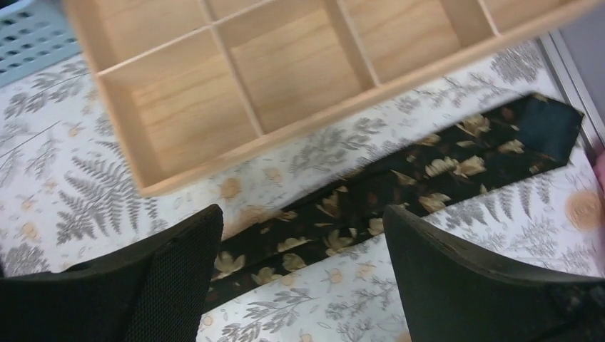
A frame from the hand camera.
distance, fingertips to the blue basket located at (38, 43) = 30.7 centimetres
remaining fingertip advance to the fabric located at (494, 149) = 12.6 centimetres
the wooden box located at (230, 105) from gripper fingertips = 19.4 centimetres
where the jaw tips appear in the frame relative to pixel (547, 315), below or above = above
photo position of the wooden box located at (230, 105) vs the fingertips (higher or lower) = higher
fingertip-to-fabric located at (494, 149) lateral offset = 18.3 centimetres right
